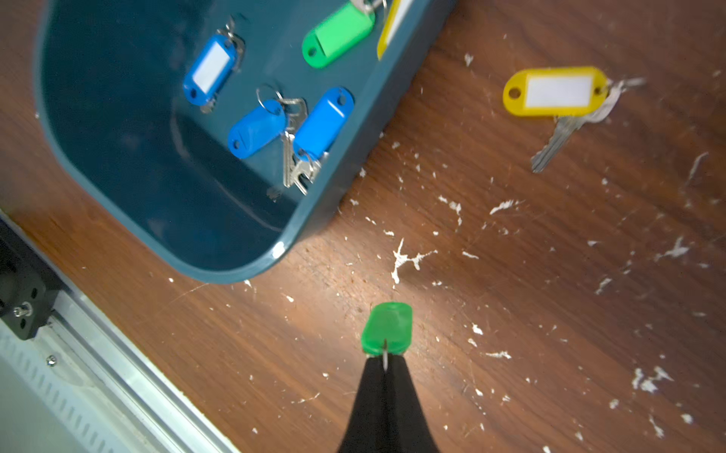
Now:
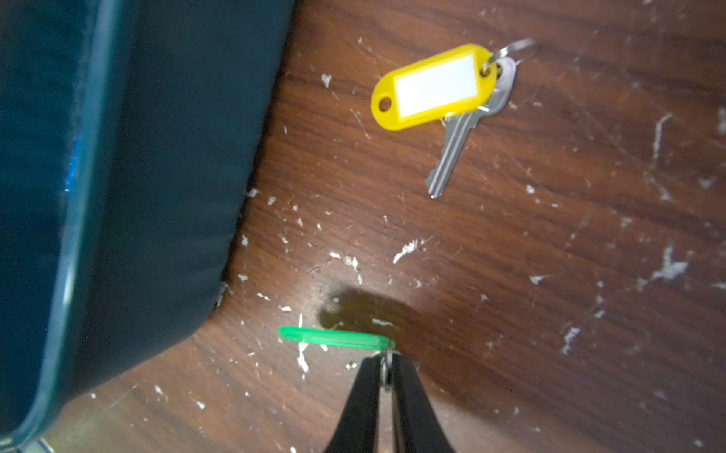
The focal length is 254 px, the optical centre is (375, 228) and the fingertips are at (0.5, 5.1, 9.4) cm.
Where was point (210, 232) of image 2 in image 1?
[359, 160]
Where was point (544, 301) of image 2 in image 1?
[592, 258]
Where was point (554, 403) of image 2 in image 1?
[581, 324]
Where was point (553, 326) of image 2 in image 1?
[594, 275]
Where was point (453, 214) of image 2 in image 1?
[545, 187]
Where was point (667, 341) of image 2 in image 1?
[663, 294]
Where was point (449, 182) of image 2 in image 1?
[548, 164]
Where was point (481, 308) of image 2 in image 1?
[548, 256]
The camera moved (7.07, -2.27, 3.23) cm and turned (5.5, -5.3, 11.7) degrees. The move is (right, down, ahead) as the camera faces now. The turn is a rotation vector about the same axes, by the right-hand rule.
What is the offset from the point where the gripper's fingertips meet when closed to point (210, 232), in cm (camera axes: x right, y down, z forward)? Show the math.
Match in image 1: (359, 160)
Lens distortion: small
With the camera's turn undone = (359, 160) rotated by (-5.5, 5.3, -11.7) degrees = (372, 188)
Parallax in x = 372 - 210 = 162 px
Pixels from centre = 372 - 375 = -3 px
Depth = (focal length × move right - pixels from centre × move ahead) / parallax = (254 × 7.07 - (-3) × 3.23) / 162 = (1795.78 - (-9.69)) / 162 = 1805.47 / 162 = 11.1 cm
Right of the camera = (x - centre x) × depth / focal length = (210 - 375) × 11.1 / 254 = -7.2 cm
Down from the camera = (y - centre y) × depth / focal length = (232 - 228) × 11.1 / 254 = 0.2 cm
From the fingertips = (right, down, depth) - fingertips = (-7.2, 0.2, 11.1) - (0.5, 5.1, 9.4) = (-7.7, -4.9, 1.7) cm
Would the fingertips close on that exact spot? no
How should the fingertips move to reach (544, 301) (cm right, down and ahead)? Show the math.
Match in image 1: (592, 258)
Lens distortion: small
With the camera's turn undone = (592, 258) rotated by (-5.5, 5.3, -11.7) degrees = (643, 235)
Parallax in x = 643 - 544 = 99 px
Pixels from centre = 643 - 375 = 268 px
Depth = (focal length × move right - pixels from centre × move ahead) / parallax = (254 × 7.07 - 268 × 3.23) / 99 = (1795.78 - 865.64) / 99 = 930.14 / 99 = 9.4 cm
Right of the camera ≈ 6.2 cm
Down from the camera ≈ 2.5 cm
From the fingertips = (right, down, depth) - fingertips = (6.2, 2.5, 9.4) - (0.5, 5.1, 9.4) = (5.7, -2.6, 0.0) cm
Would the fingertips close on that exact spot? no
